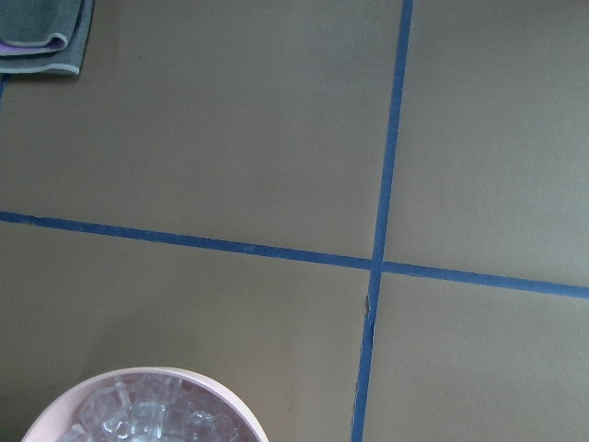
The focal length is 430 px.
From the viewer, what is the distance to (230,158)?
419mm

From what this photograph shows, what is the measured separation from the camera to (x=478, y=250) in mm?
394

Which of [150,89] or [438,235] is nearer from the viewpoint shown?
[438,235]

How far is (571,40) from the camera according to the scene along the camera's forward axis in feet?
1.347

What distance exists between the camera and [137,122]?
43.0 cm

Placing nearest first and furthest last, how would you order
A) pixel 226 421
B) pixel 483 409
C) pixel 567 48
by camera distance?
1. pixel 226 421
2. pixel 483 409
3. pixel 567 48

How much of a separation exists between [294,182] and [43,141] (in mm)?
262

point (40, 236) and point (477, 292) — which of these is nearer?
point (477, 292)

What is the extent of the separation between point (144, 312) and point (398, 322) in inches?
9.42

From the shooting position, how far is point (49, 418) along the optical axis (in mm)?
310

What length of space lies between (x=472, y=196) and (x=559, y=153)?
0.091 meters

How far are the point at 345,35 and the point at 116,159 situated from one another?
26.1 cm

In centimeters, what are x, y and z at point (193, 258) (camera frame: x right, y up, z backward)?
(-9.8, -3.7, -41.0)

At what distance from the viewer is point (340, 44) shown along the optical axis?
0.426 metres

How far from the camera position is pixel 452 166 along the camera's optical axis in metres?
0.404

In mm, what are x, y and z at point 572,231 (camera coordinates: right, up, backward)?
(255, -11, -390)

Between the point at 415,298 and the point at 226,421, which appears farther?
the point at 415,298

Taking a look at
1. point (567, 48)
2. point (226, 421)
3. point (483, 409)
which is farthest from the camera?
point (567, 48)

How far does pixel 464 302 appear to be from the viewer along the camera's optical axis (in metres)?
0.389

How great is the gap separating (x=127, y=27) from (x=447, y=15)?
327 millimetres

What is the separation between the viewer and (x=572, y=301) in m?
0.383

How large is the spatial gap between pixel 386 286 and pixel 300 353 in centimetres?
10.0

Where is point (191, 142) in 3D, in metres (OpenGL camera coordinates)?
(-0.103, 0.077, -0.424)
